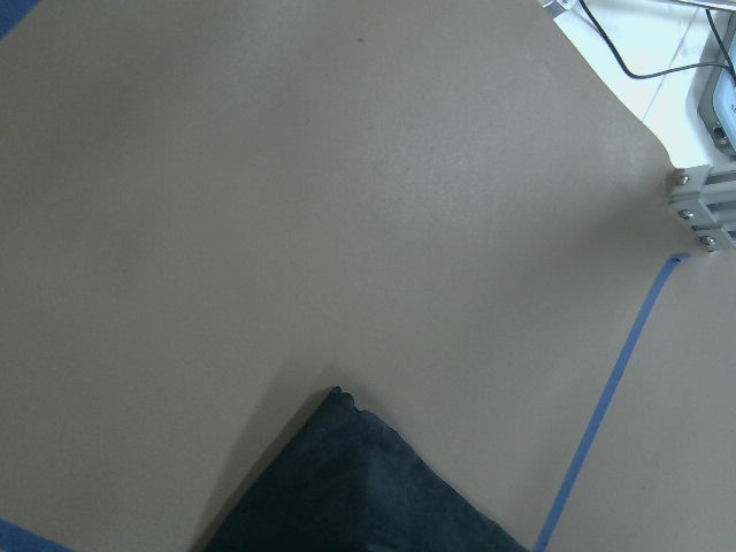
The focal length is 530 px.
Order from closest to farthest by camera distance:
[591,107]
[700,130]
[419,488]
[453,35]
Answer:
[419,488] → [453,35] → [591,107] → [700,130]

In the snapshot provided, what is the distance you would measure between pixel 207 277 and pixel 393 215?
106mm

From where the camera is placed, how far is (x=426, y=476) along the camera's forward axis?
0.963 feet

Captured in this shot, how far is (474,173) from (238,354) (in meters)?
0.17

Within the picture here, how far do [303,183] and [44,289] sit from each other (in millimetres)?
126

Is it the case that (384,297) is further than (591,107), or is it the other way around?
(591,107)

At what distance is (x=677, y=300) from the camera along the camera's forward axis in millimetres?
410

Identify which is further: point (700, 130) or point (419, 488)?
point (700, 130)

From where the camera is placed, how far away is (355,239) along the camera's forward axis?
286 millimetres

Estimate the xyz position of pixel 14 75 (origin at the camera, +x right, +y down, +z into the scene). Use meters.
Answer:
(-0.146, -0.084, 0.218)

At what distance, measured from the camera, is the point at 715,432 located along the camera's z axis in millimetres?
431

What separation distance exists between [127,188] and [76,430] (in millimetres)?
107

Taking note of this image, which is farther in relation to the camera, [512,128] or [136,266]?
[512,128]

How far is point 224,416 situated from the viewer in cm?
25.5

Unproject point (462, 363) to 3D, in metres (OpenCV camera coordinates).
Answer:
(0.055, 0.050, 0.314)

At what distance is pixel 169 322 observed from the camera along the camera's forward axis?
0.803 ft

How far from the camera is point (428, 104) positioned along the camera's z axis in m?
0.31

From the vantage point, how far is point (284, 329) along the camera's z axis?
0.27 meters

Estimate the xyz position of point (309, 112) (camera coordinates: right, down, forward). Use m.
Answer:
(-0.030, -0.086, 0.276)

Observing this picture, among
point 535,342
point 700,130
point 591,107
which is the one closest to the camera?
point 535,342

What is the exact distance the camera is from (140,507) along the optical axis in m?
0.24

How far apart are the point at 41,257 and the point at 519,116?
0.905 feet

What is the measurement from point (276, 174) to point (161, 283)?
77 millimetres
